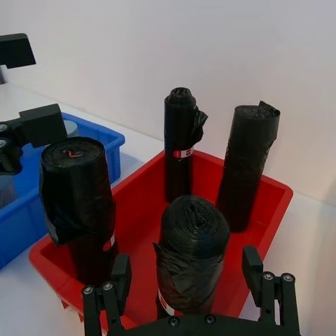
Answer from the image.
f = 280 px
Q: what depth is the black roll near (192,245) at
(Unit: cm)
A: 14.4
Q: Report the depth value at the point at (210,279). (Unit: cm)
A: 15.8
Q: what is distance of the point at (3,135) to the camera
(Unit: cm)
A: 12.8
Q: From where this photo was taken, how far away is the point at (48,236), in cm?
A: 26.0
